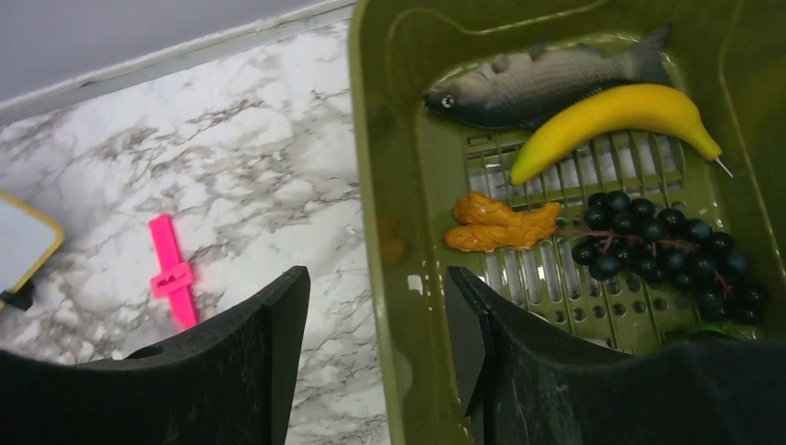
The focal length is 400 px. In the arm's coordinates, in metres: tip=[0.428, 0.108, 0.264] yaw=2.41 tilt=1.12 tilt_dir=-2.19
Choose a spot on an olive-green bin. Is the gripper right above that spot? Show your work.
Olive-green bin: pixel (371, 139)
Spot straight below the gripper: (445, 302)
Gap right in the image ≈ -0.025 m
Gap up in the image ≈ 0.092 m
Image right, in the arm's axes = (cos(yaw), sin(yaw)) = (cos(2.41), sin(2.41)) = (-0.744, 0.668)
Image up, in the arm's axes = (-sin(yaw), cos(yaw)) = (-0.668, -0.744)
Move = gap right × image right + gap up × image up = -0.025 × (-0.744, 0.668) + 0.092 × (-0.668, -0.744) = (-0.043, -0.085) m
Goal = tip + move = (0.428, 0.108) + (-0.043, -0.085) = (0.385, 0.023) m
Distance to move = √((-0.043)² + (-0.085)²) = 0.095 m
Lined up (within 0.02 m)? 0.095 ≥ 0.02, so no
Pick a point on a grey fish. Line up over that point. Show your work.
Grey fish: pixel (548, 83)
Spot straight below the gripper: (445, 302)
Gap right in the image ≈ 0.101 m
Gap up in the image ≈ 0.178 m
Image right, in the arm's axes = (cos(yaw), sin(yaw)) = (cos(2.41), sin(2.41)) = (-0.744, 0.668)
Image up, in the arm's axes = (-sin(yaw), cos(yaw)) = (-0.668, -0.744)
Move = gap right × image right + gap up × image up = 0.101 × (-0.744, 0.668) + 0.178 × (-0.668, -0.744) = (-0.194, -0.065) m
Goal = tip + move = (0.428, 0.108) + (-0.194, -0.065) = (0.234, 0.043) m
Distance to move = √((-0.194)² + (-0.065)²) = 0.205 m
Lined up before moving (within 0.02 m)? 0.205 ≥ 0.02, so no
